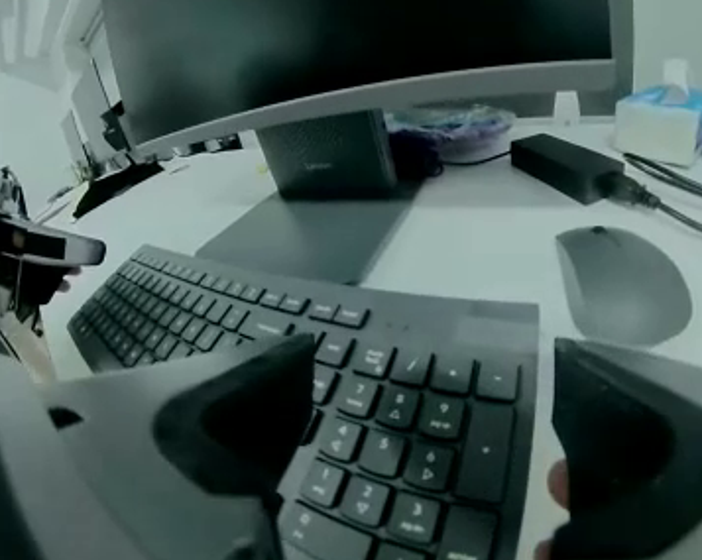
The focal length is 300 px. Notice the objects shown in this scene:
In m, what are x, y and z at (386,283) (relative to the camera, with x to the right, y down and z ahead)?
(0.025, 0.003, 0.219)

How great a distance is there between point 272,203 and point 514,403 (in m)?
0.346

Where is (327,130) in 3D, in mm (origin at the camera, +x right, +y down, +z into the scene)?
(-29, -149, 281)

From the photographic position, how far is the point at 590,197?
19.7cm

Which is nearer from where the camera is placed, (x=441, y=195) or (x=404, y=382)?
(x=404, y=382)

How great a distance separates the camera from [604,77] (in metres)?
0.089

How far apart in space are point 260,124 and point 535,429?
0.272 metres

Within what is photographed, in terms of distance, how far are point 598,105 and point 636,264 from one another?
366 mm

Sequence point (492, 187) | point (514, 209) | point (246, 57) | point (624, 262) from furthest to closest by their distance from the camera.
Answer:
1. point (492, 187)
2. point (514, 209)
3. point (246, 57)
4. point (624, 262)

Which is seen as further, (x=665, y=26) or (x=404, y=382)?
(x=665, y=26)

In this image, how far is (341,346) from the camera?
16.6 centimetres

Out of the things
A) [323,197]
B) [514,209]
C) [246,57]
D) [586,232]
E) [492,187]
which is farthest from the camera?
[323,197]

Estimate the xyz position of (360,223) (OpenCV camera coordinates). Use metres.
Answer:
(0.008, -0.053, 0.278)

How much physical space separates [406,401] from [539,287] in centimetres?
11.1

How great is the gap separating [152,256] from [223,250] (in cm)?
9.6

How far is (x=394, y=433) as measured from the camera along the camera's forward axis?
0.128 m

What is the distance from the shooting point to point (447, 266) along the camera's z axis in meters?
0.213

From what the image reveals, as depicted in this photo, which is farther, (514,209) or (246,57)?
(514,209)

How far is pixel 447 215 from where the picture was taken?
0.259 metres

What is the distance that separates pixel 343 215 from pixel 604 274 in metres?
0.235

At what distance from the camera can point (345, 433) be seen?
0.134 meters

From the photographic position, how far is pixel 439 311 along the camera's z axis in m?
0.159

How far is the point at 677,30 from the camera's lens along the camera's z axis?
15.2cm
